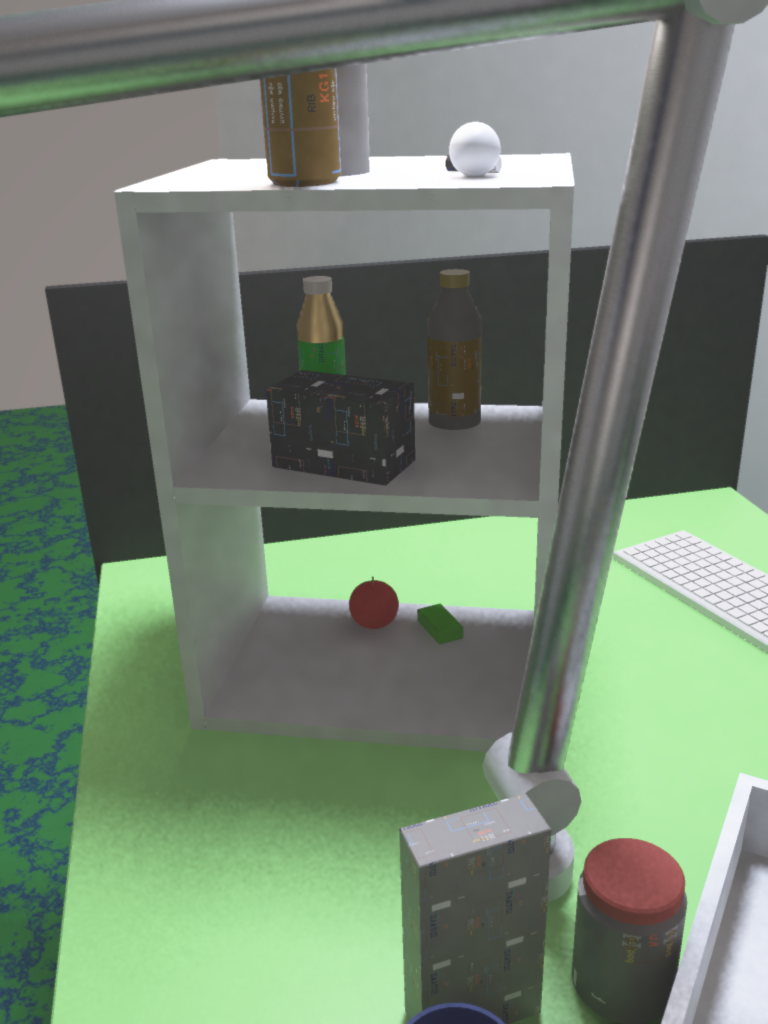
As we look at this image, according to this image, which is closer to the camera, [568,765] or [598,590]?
[598,590]

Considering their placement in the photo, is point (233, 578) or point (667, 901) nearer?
point (667, 901)

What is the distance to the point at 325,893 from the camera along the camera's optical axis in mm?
827

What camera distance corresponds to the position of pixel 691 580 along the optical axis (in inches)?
49.54

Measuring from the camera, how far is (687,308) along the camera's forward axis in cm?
141.3

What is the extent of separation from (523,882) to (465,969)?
7.8cm

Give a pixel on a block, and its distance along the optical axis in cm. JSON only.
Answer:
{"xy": [440, 623], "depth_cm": 114.7}

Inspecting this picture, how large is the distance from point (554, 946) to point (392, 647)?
1.412ft

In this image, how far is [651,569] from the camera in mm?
1294

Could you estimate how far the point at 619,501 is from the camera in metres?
0.68

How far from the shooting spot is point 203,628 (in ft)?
3.32

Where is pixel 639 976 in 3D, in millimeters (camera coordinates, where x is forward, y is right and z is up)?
(679, 180, -327)

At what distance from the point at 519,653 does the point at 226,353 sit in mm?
475

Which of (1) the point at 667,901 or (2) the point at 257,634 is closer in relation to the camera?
(1) the point at 667,901

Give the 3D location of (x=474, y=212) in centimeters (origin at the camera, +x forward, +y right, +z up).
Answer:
(379.6, 35.6, 117.8)

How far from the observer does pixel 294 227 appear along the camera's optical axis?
474.4 centimetres

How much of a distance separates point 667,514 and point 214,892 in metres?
0.93

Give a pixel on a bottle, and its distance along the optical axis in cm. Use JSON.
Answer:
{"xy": [454, 355], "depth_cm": 99.4}

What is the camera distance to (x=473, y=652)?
1.12 metres
